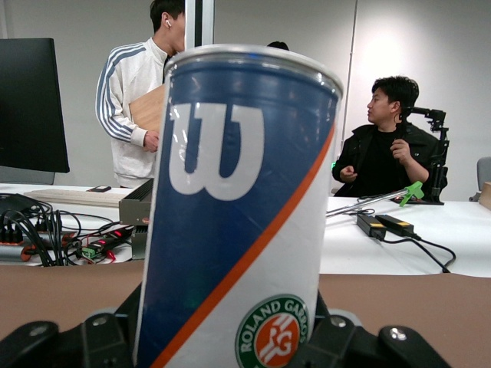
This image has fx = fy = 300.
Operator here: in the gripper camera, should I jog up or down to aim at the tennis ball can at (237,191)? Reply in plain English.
Direction: up.

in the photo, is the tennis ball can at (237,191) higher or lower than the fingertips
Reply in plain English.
In the photo, the tennis ball can at (237,191) appears higher than the fingertips.

